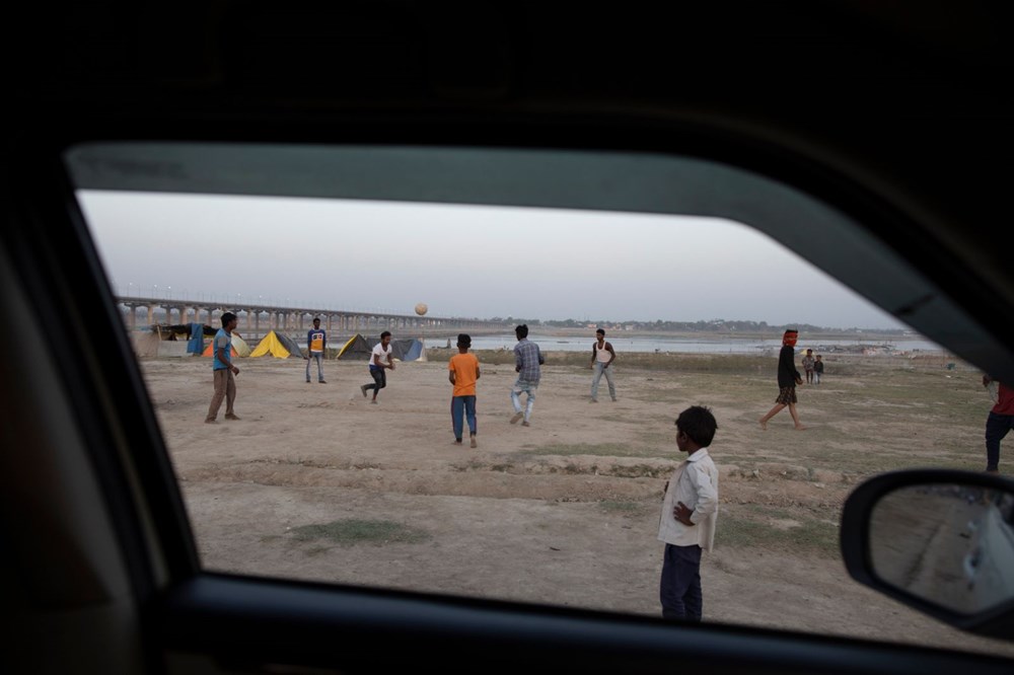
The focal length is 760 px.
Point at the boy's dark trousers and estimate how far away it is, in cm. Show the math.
Pixel: (681, 583)
Opposite edges: (681, 546), (681, 619)
Apparent size = 619 - 546 = 73 px
Real size: about 37.7 cm
Distance = focal length * real size / apparent size = 760 * 37.7 / 73 = 392.5 cm
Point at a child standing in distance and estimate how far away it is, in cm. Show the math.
Pixel: (689, 515)
Opposite edges: (678, 618), (699, 405)
Apparent size = sqrt((699 - 678)^2 + (618 - 405)^2) = 214 px
Real size: about 110.8 cm
Distance = focal length * real size / apparent size = 760 * 110.8 / 214 = 393.5 cm
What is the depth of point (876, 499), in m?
2.012
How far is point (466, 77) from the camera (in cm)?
181.7
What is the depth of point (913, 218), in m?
1.759
